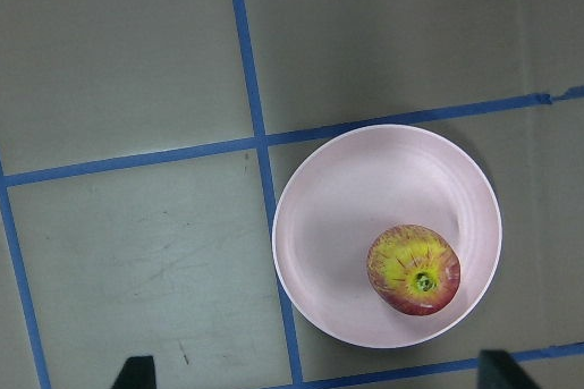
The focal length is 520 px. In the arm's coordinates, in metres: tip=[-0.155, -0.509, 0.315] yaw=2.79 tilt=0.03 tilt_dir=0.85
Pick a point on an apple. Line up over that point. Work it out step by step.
Apple: pixel (413, 269)
Spot straight below the gripper: (290, 197)
Offset right in the picture ≈ 0.096 m
Offset up in the picture ≈ -0.049 m
Picture right, in the arm's axes = (cos(yaw), sin(yaw)) = (cos(2.79), sin(2.79)) = (-0.939, 0.344)
Picture up, in the arm's axes = (-sin(yaw), cos(yaw)) = (-0.344, -0.939)
Move = offset right × picture right + offset up × picture up = 0.096 × (-0.939, 0.344) + (-0.049) × (-0.344, -0.939) = (-0.073, 0.079) m
New position = tip + move = (-0.155, -0.509) + (-0.073, 0.079) = (-0.228, -0.430) m
Length of the move = √((-0.073)² + 0.079²) = 0.108 m
Lined up already (within 0.02 m)? 0.108 ≥ 0.02, so no
